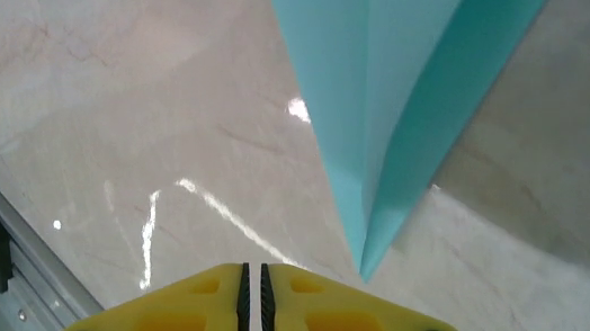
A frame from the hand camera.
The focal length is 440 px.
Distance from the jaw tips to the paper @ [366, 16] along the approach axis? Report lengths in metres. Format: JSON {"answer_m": 0.039}
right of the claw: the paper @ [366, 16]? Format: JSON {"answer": true}
